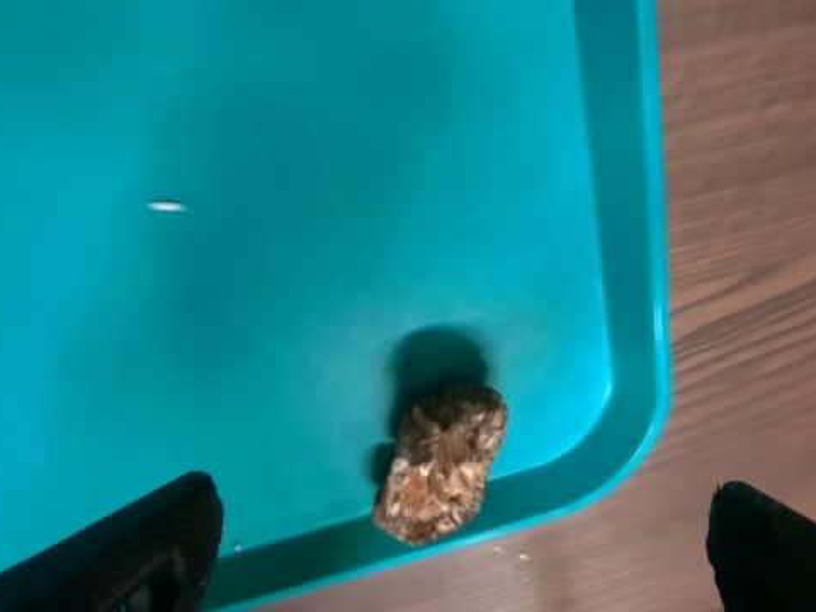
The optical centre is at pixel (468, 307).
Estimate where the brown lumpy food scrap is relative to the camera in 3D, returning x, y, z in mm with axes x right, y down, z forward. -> (-4, 37, 164)
